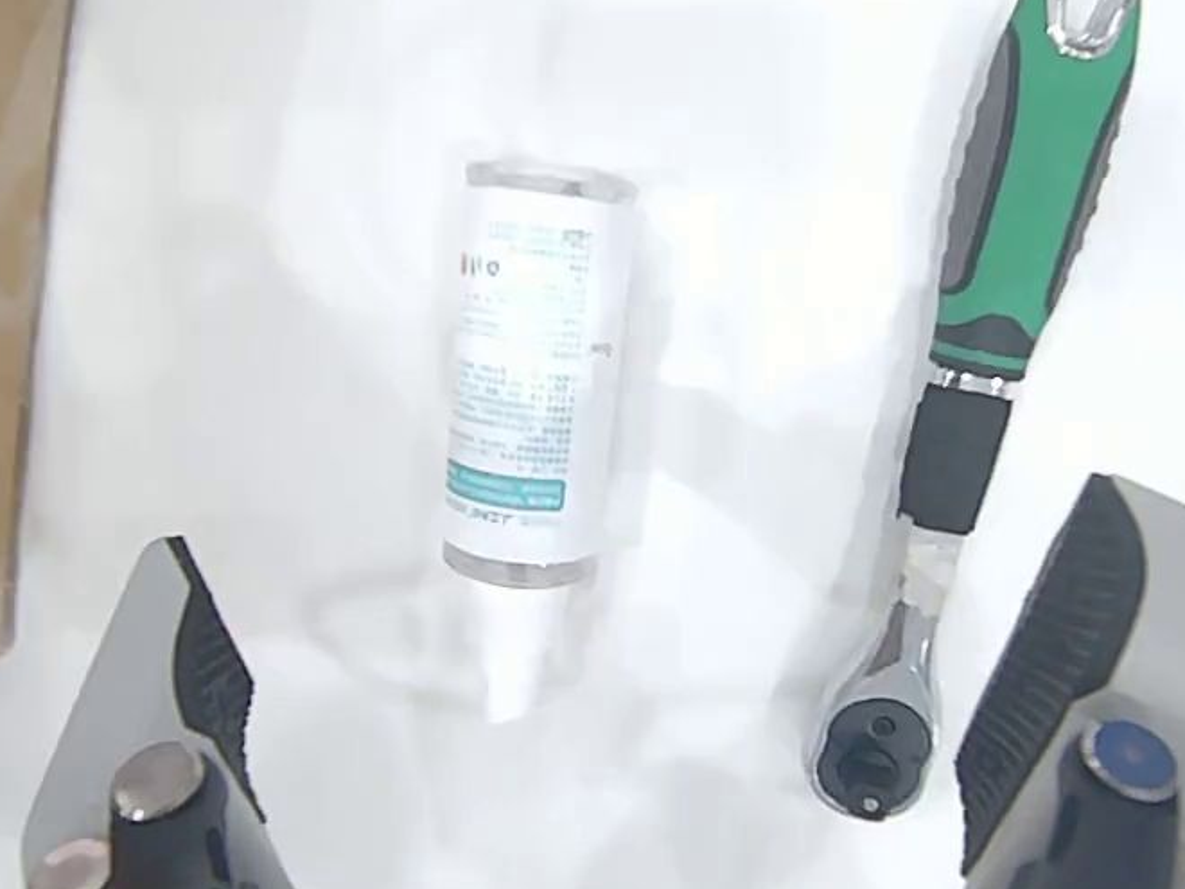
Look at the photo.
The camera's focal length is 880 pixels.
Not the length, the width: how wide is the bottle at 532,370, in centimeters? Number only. 3.7
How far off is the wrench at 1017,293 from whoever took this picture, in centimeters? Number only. 18.8
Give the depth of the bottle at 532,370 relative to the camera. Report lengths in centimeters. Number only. 19.4
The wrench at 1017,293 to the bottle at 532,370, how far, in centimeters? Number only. 10.7
